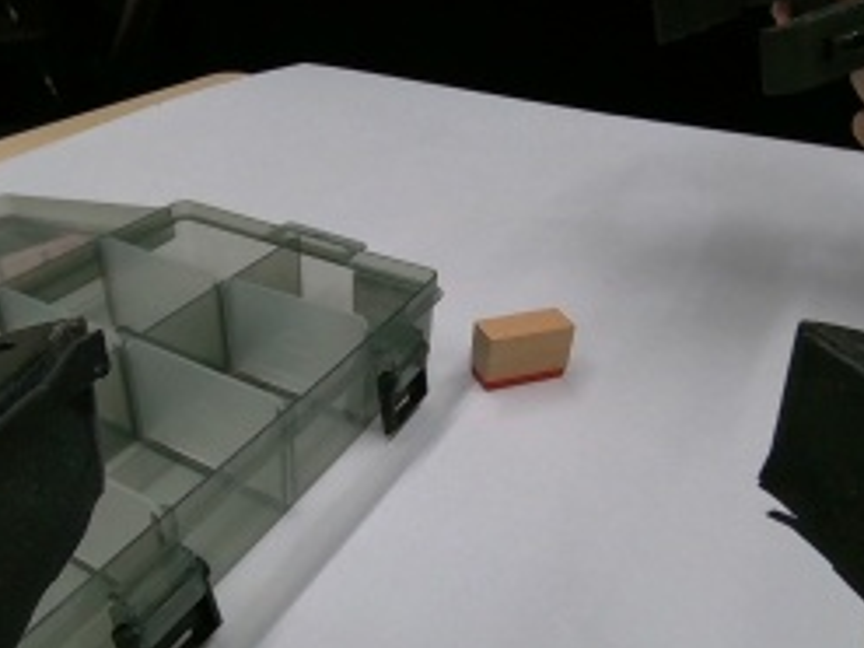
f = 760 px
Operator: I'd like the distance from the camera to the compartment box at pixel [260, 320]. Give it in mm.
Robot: 277
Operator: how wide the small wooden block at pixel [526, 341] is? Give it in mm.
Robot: 25
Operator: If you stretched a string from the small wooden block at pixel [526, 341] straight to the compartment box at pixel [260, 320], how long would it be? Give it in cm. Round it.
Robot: 10
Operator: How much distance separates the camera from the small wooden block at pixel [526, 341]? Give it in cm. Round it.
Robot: 29
